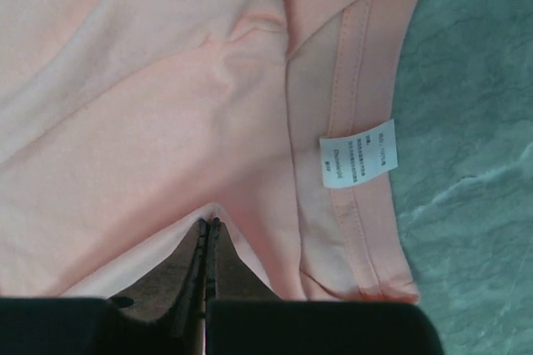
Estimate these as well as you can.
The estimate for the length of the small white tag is 3.5 centimeters.
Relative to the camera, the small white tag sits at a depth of 17.8 centimeters.
